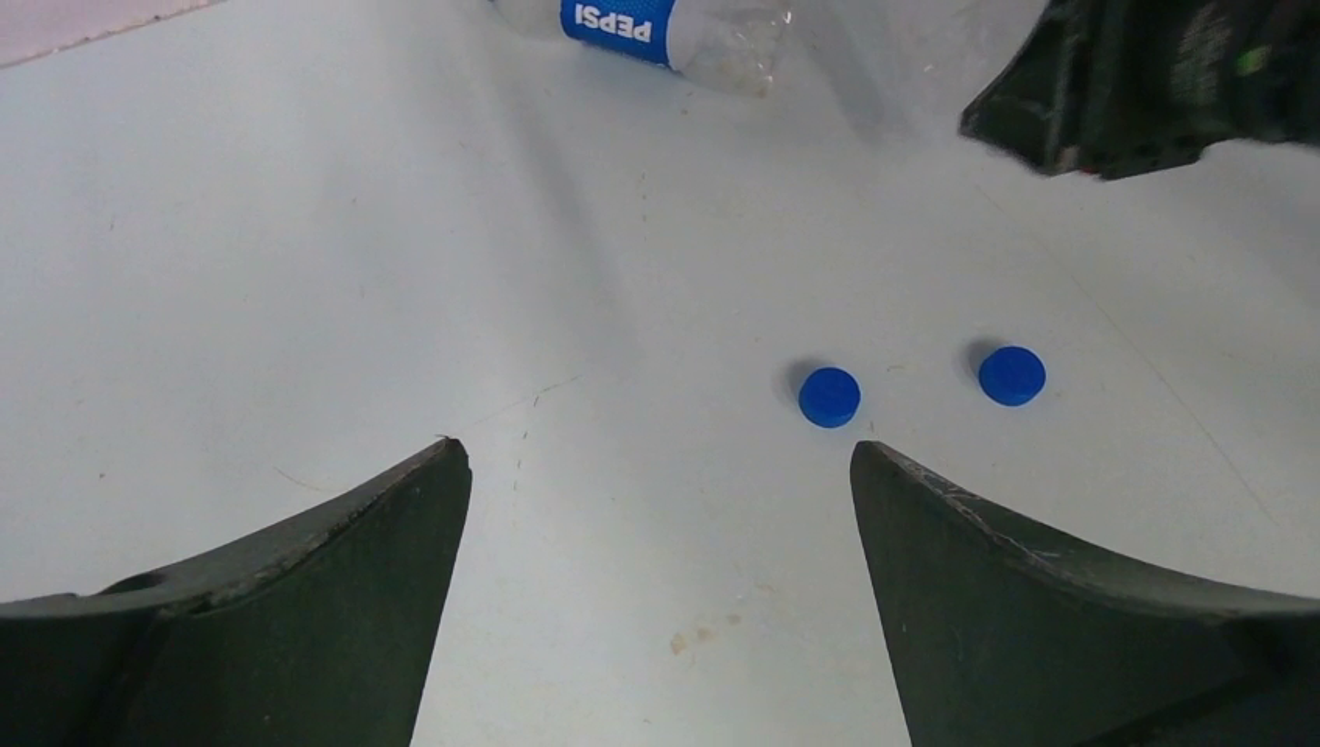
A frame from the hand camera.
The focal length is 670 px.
Operator: Work out whether the blue cap at (832, 392) or the bottle at (707, 38) is the more distant one.
Robot: The bottle
Operator: What does the blue cap at (832, 392) measure across? Answer in millimeters.
Robot: 31 mm
